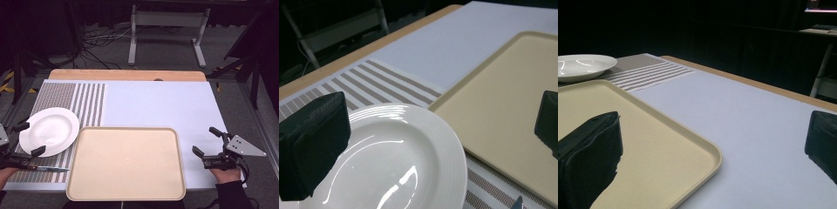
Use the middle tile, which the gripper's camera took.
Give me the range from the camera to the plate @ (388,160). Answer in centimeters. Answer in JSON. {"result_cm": 24.6}
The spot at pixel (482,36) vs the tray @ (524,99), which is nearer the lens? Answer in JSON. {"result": "tray @ (524,99)"}
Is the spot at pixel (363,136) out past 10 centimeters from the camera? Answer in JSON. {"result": true}
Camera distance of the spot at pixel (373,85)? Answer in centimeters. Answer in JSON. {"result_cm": 38.9}
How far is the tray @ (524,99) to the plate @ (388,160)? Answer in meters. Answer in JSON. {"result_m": 0.231}
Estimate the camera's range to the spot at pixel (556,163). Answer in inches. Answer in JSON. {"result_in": 8.4}
